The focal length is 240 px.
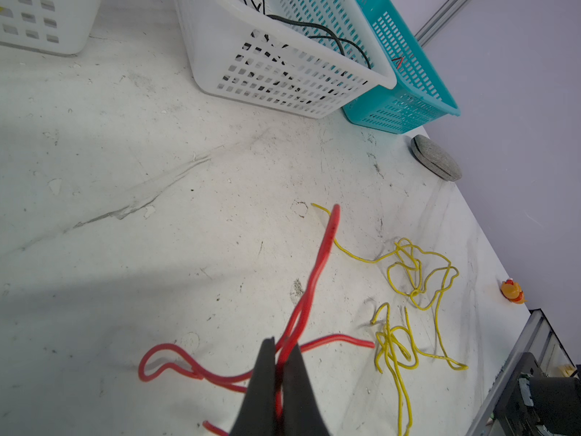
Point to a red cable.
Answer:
[315, 271]

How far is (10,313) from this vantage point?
4.71 inches

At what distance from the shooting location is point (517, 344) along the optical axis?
453 mm

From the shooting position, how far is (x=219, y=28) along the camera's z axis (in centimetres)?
18.5

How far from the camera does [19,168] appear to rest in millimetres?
145

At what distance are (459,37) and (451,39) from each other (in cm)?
1.9

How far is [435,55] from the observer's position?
72.5cm

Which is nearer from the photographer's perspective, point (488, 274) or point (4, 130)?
point (4, 130)

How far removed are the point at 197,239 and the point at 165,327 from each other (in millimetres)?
62

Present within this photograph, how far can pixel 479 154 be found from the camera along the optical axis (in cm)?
66.3

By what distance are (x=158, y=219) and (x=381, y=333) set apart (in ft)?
0.746

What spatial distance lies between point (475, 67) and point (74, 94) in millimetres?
852

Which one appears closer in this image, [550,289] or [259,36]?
[259,36]

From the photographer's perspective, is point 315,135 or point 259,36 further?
point 315,135

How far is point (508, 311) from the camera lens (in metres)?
0.487

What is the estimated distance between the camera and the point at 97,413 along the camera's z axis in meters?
0.124

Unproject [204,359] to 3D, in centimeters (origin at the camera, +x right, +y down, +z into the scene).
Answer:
(-5.7, 8.8, 16.2)

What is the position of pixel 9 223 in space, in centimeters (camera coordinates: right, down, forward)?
(-16.0, 0.3, 13.3)
